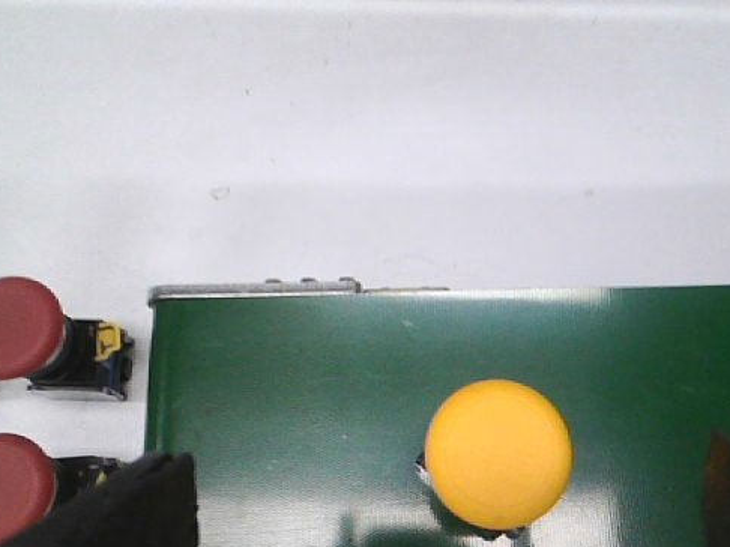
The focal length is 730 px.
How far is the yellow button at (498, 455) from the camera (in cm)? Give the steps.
True size ~ 3.3 cm
Endpoints: (498, 379), (498, 529)
Size in pixels = 529 - 379 = 150 px
Depth = focal length * true size / size in pixels = 730 * 3.3 / 150 = 16.1 cm
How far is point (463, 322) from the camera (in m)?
0.270
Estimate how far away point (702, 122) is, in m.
0.372
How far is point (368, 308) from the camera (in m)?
0.270
